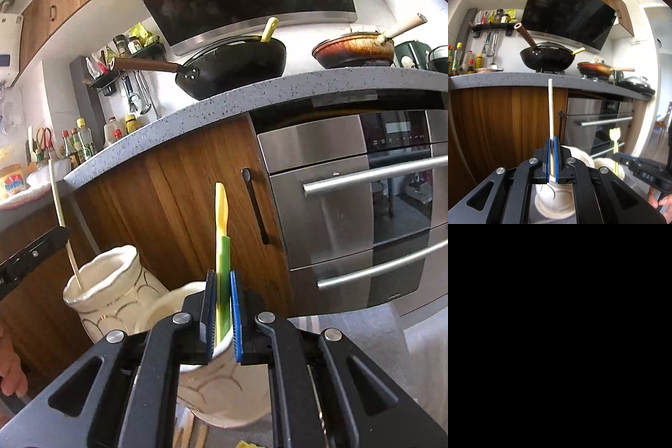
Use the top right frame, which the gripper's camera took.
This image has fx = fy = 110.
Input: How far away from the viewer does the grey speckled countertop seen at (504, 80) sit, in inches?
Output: 11.1
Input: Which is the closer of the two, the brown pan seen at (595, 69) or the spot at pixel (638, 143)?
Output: brown pan seen at (595, 69)
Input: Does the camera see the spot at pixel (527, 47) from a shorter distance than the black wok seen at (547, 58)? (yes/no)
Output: No
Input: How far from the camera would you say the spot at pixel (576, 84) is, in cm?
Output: 39.7
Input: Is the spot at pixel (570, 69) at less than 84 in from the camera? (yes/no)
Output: Yes
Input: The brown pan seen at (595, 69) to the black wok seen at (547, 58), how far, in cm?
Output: 40.0
